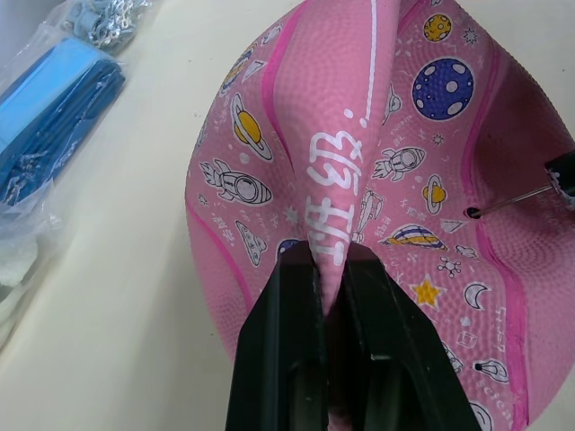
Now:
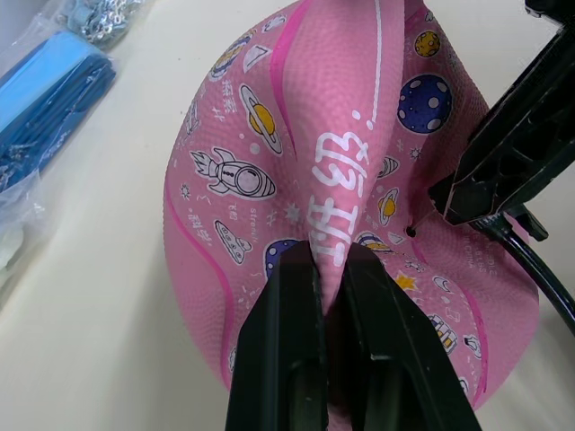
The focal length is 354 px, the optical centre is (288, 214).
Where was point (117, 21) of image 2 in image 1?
[124, 25]
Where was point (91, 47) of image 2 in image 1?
[99, 52]
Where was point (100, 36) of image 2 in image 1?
[107, 41]
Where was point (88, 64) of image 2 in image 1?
[97, 69]
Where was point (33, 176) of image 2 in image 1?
[47, 186]
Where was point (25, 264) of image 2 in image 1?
[41, 277]
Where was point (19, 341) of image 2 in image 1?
[38, 357]
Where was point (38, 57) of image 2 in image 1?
[46, 65]
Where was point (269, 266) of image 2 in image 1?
hidden
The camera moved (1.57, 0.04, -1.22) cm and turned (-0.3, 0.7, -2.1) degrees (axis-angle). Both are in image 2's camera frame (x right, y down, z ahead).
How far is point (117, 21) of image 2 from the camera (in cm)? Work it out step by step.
Same point in image 1: (124, 25)
Lens distortion: small
Without the rotation = (124, 25) rotated by (0.3, -0.7, 2.1) degrees = (125, 16)
Parallax in x = 125 - 117 = 8 px, too small to triangulate
Estimated depth ≈ 42.1 cm
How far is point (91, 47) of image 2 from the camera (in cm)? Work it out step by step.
Same point in image 1: (99, 52)
Lens distortion: small
Without the rotation = (99, 52) rotated by (0.3, -0.7, 2.1) degrees = (99, 42)
Parallax in x = 99 - 91 = 8 px, too small to triangulate
Estimated depth ≈ 38.2 cm
